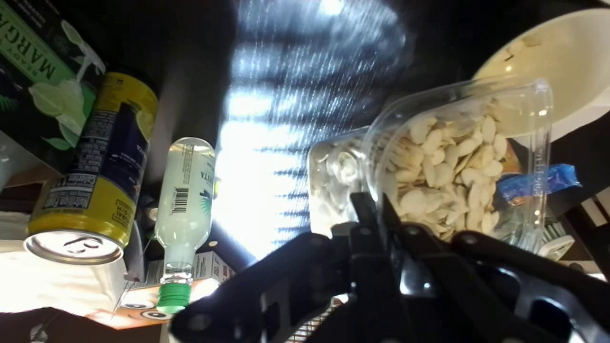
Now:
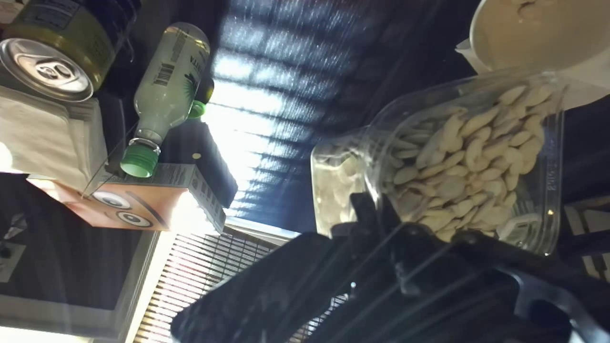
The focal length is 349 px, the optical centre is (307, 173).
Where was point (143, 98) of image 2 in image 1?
[165, 230]
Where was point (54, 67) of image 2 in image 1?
[82, 244]
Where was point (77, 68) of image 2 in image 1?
[104, 238]
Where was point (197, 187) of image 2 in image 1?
[219, 273]
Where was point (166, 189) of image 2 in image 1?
hidden
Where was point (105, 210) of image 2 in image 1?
[128, 313]
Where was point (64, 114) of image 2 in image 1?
hidden
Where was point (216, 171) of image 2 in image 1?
[235, 252]
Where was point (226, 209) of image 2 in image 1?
hidden
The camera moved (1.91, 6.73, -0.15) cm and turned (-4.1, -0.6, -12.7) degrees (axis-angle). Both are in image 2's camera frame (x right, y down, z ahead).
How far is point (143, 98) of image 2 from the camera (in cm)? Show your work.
Same point in image 1: (165, 230)
Lens distortion: small
Corrected for the turn = (165, 230) rotated by (4.1, 0.6, 12.7) degrees = (164, 173)
Disparity in y = 173 − 98 = 75 px
Pixels from centre = 173 − 173 = 0 px
Depth = (focal length × move down − pixels from centre × move ahead) ÷ disparity = (349 × 6.73 − 0 × (-0.15)) ÷ 75 = (2348.77 − 0) ÷ 75 = 2348.77 ÷ 75 = 31.3 cm
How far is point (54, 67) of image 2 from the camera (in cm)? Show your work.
Same point in image 1: (82, 244)
Lens distortion: small
Corrected for the turn = (82, 244) rotated by (4.1, 0.6, 12.7) degrees = (81, 168)
Disparity in y = 168 − 67 = 101 px
Pixels from centre = 168 − 173 = -5 px
Depth = (focal length × move down − pixels from centre × move ahead) ÷ disparity = (349 × 6.73 − (-5) × (-0.15)) ÷ 101 = (2348.77 − 0.75) ÷ 101 = 2348.02 ÷ 101 = 23.2 cm
